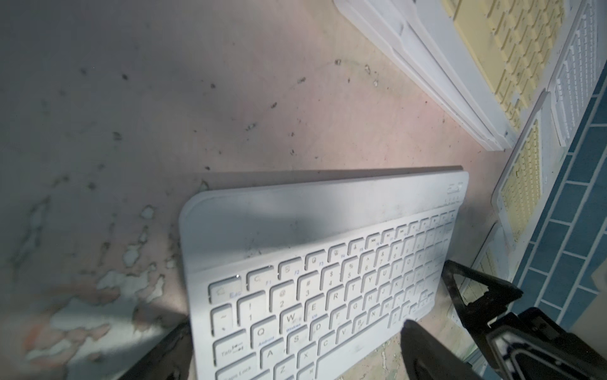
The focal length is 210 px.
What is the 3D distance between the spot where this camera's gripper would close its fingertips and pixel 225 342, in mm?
35

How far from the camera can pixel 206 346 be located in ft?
0.309

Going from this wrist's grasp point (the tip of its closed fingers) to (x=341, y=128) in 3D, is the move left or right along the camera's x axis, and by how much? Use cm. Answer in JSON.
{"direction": "right", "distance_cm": 2.3}

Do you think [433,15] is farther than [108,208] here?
Yes

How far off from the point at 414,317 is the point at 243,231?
0.216 m

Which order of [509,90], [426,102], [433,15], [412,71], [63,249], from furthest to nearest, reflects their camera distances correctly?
[509,90] > [426,102] > [412,71] > [433,15] > [63,249]

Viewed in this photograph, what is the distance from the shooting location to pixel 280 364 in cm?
12.0

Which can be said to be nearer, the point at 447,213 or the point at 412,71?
the point at 412,71

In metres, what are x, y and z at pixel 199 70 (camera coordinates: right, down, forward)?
(-0.033, -0.042, 0.072)

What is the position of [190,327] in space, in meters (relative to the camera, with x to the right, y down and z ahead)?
(-0.045, 0.049, 0.089)

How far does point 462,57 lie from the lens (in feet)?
0.401

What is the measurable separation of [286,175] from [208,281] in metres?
0.054

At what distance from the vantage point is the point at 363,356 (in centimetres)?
17.5

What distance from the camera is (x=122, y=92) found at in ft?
0.207

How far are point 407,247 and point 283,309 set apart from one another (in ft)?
0.373

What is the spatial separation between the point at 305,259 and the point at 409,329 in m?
0.053

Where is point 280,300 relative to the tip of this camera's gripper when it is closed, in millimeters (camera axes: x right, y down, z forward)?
(-9, -4, 14)

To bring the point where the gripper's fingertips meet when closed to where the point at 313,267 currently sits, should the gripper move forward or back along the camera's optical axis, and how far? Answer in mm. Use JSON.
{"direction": "forward", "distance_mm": 21}

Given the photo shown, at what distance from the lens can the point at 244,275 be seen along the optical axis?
0.095m

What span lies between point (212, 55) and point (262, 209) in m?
0.055

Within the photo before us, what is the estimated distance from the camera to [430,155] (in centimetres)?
16.4

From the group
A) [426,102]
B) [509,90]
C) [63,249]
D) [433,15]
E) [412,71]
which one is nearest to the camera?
[63,249]

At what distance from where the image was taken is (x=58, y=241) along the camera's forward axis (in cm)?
6.4

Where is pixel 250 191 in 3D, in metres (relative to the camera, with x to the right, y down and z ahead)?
(-0.020, -0.004, 0.090)

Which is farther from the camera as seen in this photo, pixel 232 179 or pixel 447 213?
pixel 447 213

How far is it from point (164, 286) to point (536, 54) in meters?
0.303

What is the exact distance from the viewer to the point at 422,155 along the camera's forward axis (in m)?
0.158
